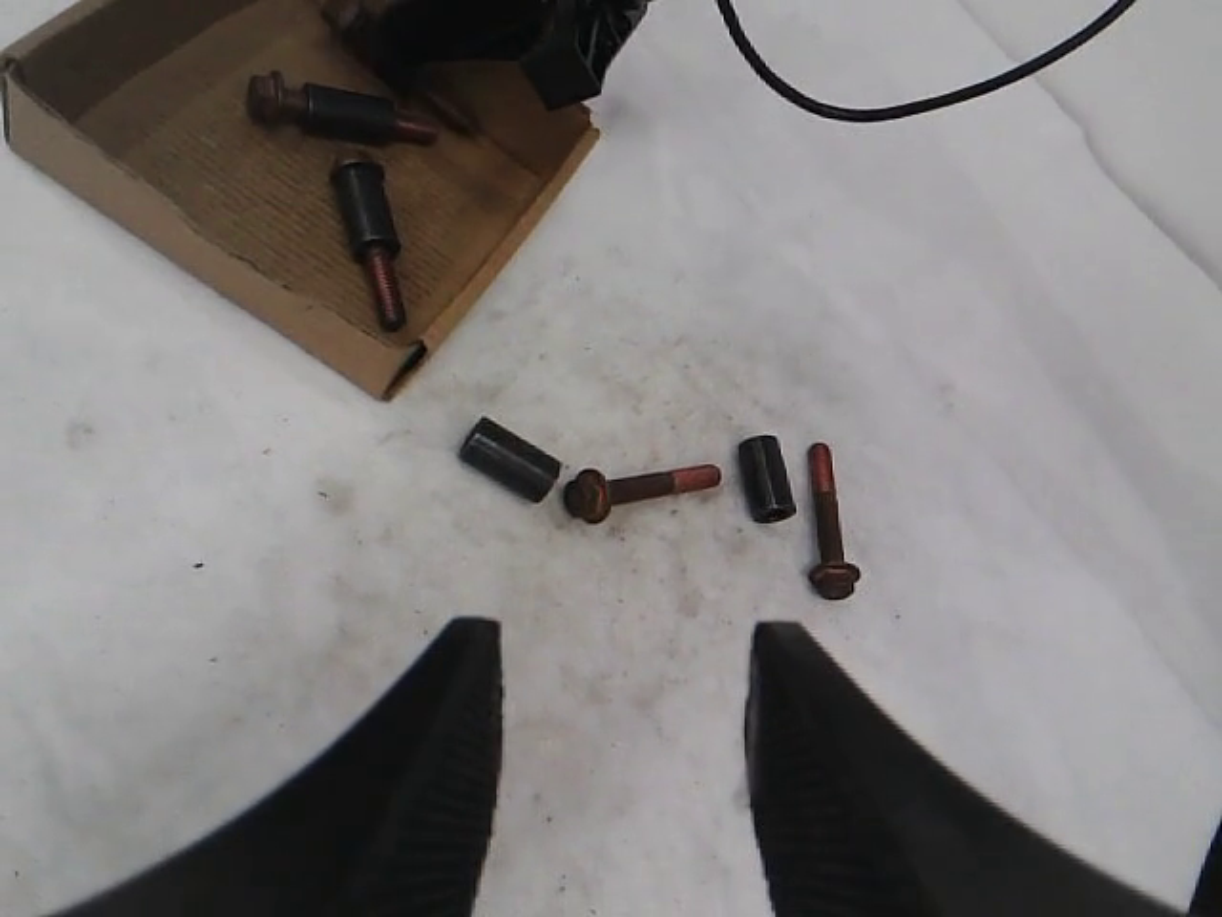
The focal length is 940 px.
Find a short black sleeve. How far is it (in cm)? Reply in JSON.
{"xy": [510, 461], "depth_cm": 33.0}
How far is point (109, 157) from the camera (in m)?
0.298
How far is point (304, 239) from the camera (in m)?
0.349
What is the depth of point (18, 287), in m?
0.293
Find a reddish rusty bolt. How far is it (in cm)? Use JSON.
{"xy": [642, 491], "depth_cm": 35.9}
